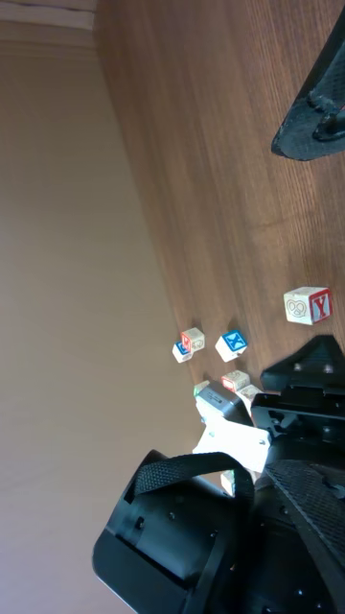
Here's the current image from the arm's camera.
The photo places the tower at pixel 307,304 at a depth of 28.3 cm.
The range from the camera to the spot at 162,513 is 15.6 cm.
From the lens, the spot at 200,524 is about 15.2 cm away.
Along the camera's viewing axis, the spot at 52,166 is 56.3 cm out.
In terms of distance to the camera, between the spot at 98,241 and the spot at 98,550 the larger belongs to the spot at 98,241.
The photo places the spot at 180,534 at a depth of 14.9 cm.
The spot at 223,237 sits 41.8 cm from the camera.
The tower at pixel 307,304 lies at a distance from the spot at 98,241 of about 42.4 cm.
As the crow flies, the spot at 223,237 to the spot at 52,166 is 36.2 cm.
